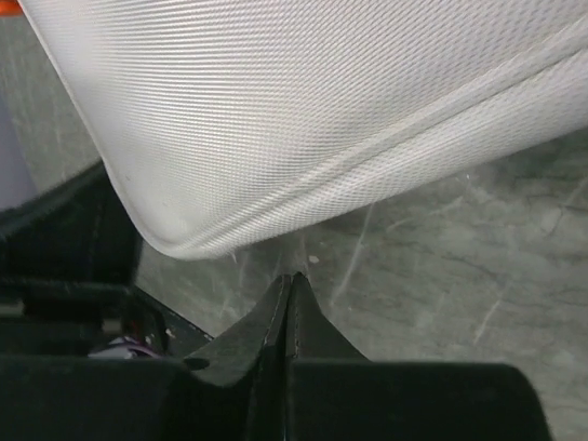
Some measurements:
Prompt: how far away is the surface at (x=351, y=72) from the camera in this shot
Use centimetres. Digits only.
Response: 10.0

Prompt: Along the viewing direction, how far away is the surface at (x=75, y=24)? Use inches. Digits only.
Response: 7.0

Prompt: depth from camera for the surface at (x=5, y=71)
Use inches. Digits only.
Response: 22.3

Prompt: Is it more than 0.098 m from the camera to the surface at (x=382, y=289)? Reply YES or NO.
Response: YES.

